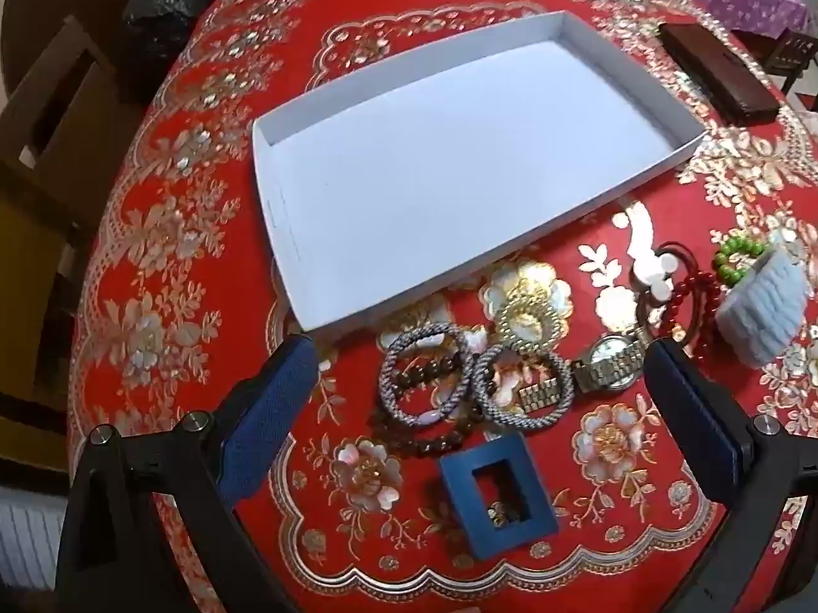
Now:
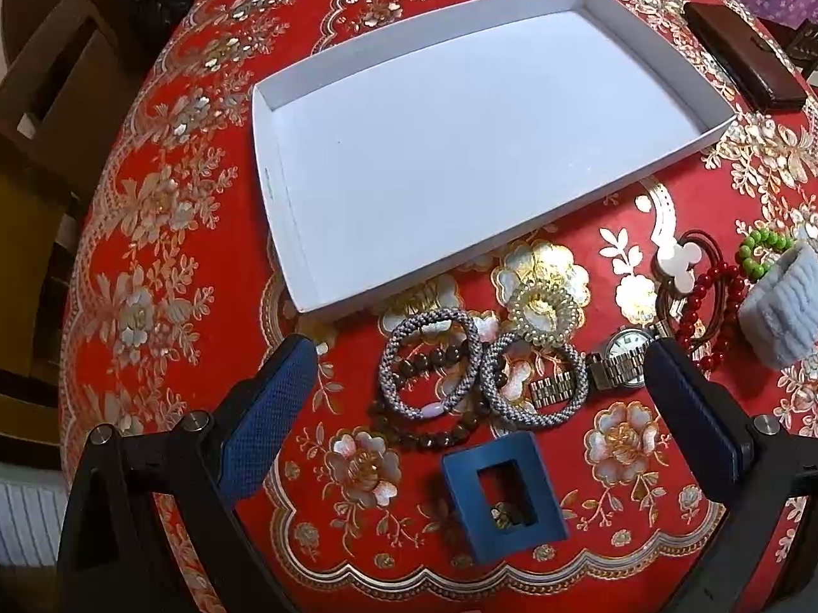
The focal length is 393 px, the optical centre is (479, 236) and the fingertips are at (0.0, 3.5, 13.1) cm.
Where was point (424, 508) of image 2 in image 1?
[425, 510]
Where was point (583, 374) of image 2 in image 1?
[568, 380]
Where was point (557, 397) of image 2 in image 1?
[545, 402]
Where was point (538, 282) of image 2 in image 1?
[522, 297]
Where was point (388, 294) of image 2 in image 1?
[384, 313]
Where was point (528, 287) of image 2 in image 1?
[513, 302]
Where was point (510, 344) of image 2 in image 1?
[499, 354]
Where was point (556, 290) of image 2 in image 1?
[539, 303]
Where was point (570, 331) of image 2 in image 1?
[554, 340]
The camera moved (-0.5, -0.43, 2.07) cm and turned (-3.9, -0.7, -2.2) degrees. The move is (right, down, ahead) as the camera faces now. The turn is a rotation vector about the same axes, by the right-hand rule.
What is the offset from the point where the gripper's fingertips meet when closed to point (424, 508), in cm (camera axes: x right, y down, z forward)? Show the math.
Match in image 1: (425, 510)
Lens distortion: significant, but it mostly cancels in the depth
Corrected for the turn = (425, 510) rotated by (3.9, 0.7, 2.2) degrees = (423, 470)
Parallax in y = 470 − 508 = -38 px
Pixels from centre = 470 − 236 = 234 px
Depth = (focal length × move down − pixels from centre × move ahead) ÷ parallax = (393 × (-0.43) − 234 × 2.07) ÷ (-38) = (-168.99 − 484.38) ÷ (-38) = -653.37 ÷ (-38) = 17.2 cm
Right of the camera ≈ -3.0 cm
Down from the camera ≈ 14.6 cm
Offset = (right, down, depth) − fingertips = (-3.0, 14.6, 17.2) − (0.0, 3.5, 13.1) = (-3.0, 11.1, 4.1) cm
Between the fingers? no
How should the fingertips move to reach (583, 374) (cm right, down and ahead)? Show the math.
Match in image 1: (568, 380)
Lens distortion: small
Corrected for the turn = (568, 380) rotated by (3.9, 0.7, 2.2) degrees = (566, 354)
Parallax in y = 354 − 374 = -20 px
Pixels from centre = 354 − 236 = 118 px
Depth = (focal length × move down − pixels from centre × move ahead) ÷ parallax = (393 × (-0.43) − 118 × 2.07) ÷ (-20) = (-168.99 − 244.26) ÷ (-20) = -413.25 ÷ (-20) = 20.7 cm
Right of the camera ≈ 5.8 cm
Down from the camera ≈ 7.8 cm
Offset = (right, down, depth) − fingertips = (5.8, 7.8, 20.7) − (0.0, 3.5, 13.1) = (5.8, 4.3, 7.6) cm
Between the fingers? no
